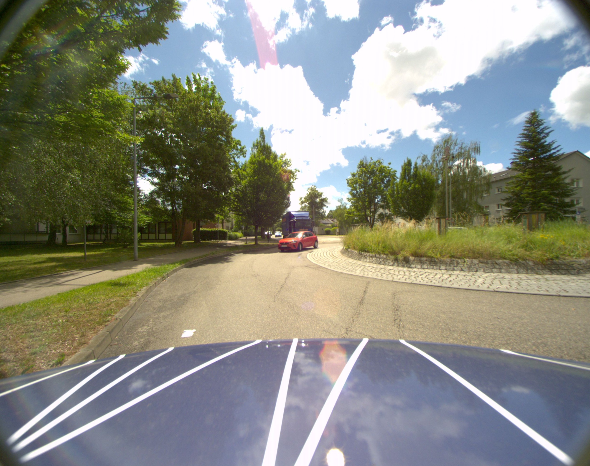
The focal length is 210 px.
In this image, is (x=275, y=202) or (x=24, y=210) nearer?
(x=24, y=210)

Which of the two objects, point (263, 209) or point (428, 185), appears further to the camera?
point (428, 185)

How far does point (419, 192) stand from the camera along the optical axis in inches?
959

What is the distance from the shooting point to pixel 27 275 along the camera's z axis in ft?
24.9

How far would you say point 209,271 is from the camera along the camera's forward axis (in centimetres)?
913

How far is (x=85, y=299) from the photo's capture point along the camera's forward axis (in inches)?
197

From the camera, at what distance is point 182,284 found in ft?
23.1

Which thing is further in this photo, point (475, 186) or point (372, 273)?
point (475, 186)

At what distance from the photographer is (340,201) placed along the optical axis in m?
65.8

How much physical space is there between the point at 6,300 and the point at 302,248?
1299 cm

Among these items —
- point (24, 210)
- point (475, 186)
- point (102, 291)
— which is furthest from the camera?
point (475, 186)

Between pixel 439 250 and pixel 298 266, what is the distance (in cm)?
591

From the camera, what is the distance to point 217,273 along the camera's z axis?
8723mm

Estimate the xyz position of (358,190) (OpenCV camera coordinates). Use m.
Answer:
(13.46, -9.70, 44.99)

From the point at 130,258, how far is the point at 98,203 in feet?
12.5

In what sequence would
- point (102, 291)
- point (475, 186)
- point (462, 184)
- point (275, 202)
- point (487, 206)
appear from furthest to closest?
point (487, 206) → point (475, 186) → point (462, 184) → point (275, 202) → point (102, 291)

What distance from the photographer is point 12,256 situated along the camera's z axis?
12.9 meters

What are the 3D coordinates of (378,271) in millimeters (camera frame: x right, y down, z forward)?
(3358, 1461, 8405)

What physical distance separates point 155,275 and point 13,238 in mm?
26925

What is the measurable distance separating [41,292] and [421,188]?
30154 mm

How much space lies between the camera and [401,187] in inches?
1011

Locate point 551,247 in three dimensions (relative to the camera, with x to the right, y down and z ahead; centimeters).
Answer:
(884, 41, 718)

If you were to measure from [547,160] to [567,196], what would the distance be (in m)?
4.93
